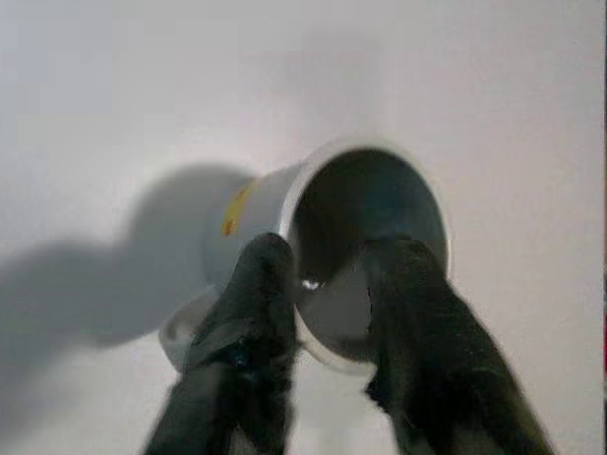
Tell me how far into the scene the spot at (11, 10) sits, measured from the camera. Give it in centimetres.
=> 14.4 centimetres
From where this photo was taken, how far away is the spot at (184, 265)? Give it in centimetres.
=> 17.3 centimetres
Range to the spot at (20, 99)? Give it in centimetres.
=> 14.5 centimetres
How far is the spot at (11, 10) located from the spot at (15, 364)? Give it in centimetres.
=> 12.8 centimetres
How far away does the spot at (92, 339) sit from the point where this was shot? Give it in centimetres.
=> 15.5 centimetres
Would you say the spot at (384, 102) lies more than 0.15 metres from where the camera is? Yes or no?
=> yes
